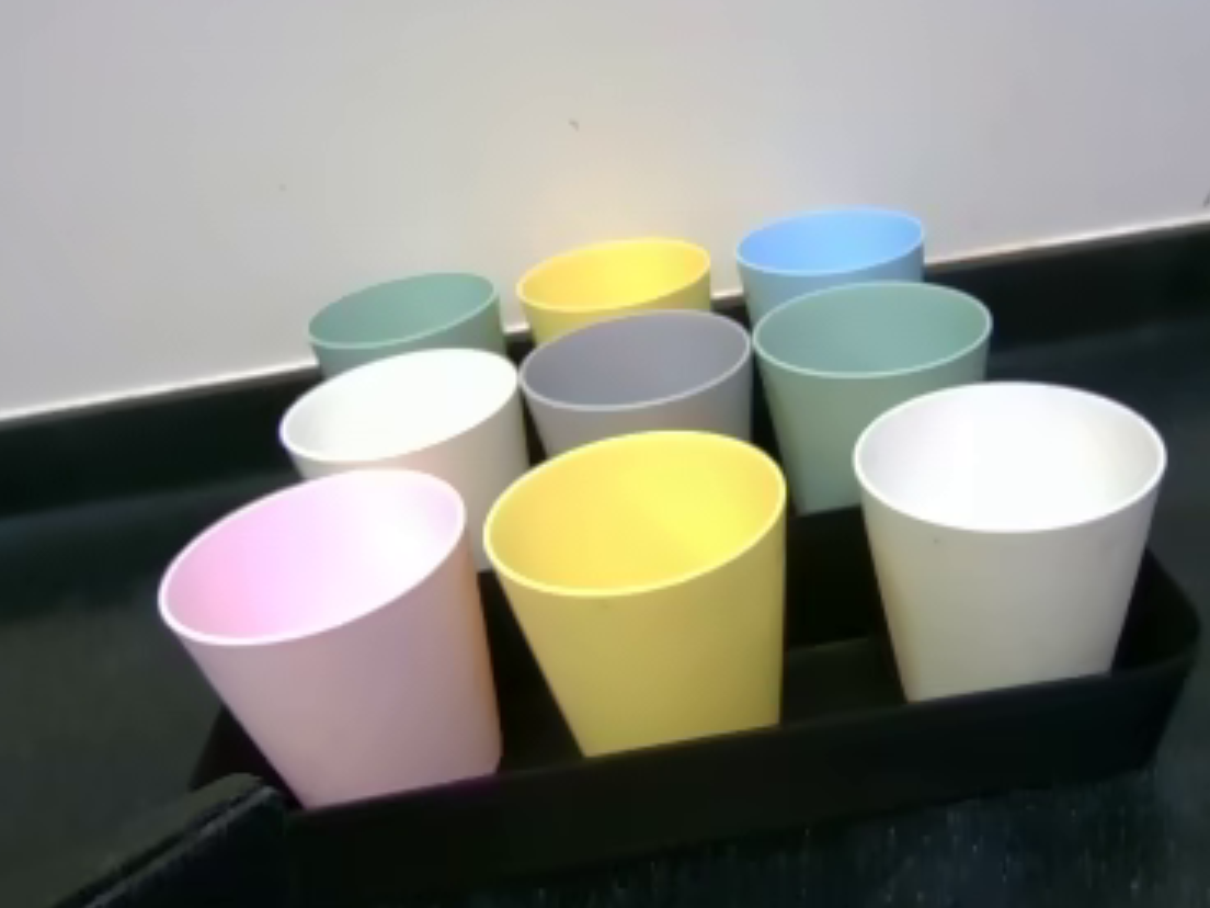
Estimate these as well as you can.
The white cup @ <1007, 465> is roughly 65 millimeters across.
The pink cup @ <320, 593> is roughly 65 millimeters across.
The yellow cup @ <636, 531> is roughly 63 millimeters across.
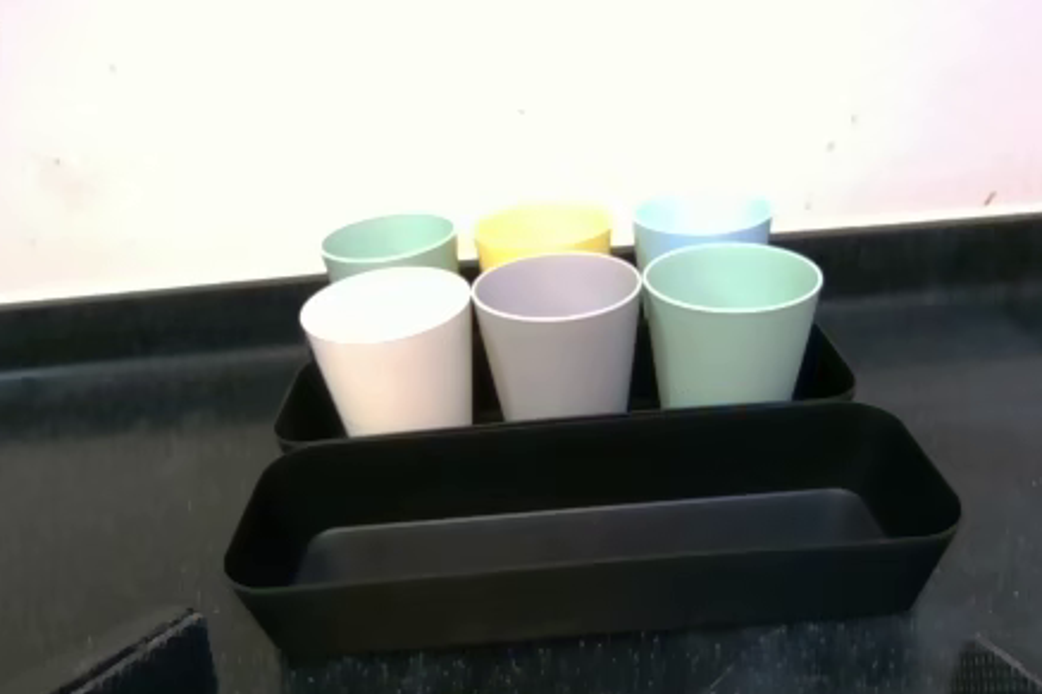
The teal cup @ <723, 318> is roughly 67 millimeters across.
